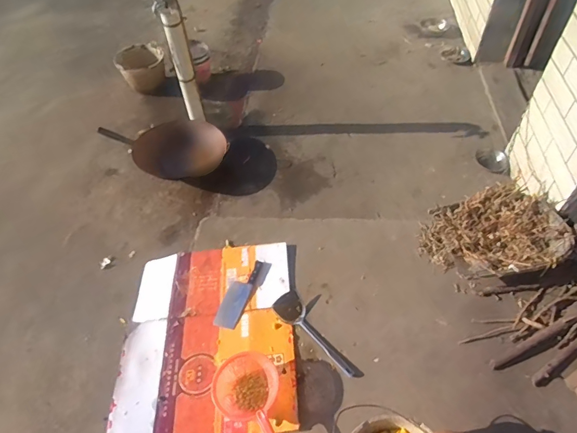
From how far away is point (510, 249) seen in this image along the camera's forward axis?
4.998 feet

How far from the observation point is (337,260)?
5.372ft

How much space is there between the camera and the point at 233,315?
1.50 m

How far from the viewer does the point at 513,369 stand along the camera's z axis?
1316mm

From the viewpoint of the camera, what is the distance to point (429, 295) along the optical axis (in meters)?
1.53

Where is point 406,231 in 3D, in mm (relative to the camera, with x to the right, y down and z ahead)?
(518, 65, 1747)

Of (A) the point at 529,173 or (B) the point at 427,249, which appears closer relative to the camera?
(B) the point at 427,249

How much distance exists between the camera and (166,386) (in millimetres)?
1354

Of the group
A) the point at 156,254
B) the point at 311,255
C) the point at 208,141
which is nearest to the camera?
the point at 311,255

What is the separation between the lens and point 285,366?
1364 millimetres

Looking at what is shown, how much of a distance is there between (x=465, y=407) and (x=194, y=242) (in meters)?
1.21

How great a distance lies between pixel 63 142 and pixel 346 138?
1.57 m

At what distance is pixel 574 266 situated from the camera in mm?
1540

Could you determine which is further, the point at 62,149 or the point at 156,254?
the point at 62,149

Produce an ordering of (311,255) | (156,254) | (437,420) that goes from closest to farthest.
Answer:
1. (437,420)
2. (311,255)
3. (156,254)

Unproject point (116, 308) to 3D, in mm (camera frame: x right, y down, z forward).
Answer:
(-673, 366, 1683)

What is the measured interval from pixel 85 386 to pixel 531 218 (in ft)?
5.92

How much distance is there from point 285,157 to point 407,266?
38.26 inches

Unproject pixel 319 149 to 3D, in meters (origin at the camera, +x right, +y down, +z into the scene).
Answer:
(0.177, -0.379, 2.282)

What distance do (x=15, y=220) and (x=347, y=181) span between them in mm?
1630

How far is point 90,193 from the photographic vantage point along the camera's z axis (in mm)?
2152

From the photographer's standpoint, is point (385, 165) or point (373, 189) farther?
point (385, 165)

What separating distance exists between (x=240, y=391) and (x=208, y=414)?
11.8cm
